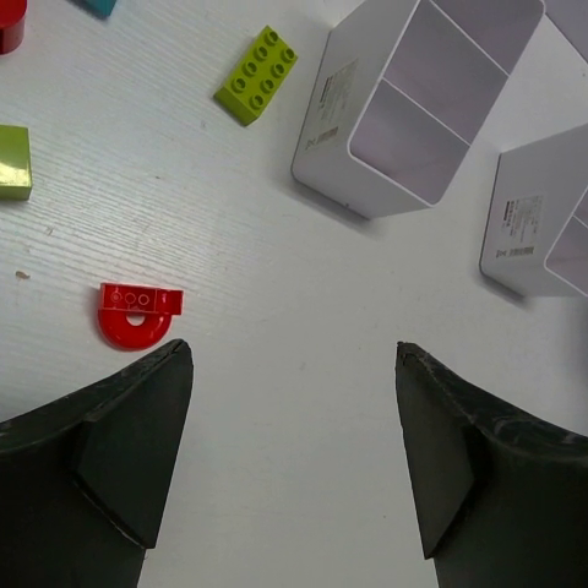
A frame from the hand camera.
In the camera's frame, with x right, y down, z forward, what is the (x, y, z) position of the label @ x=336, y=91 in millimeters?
(20, -151, 348)
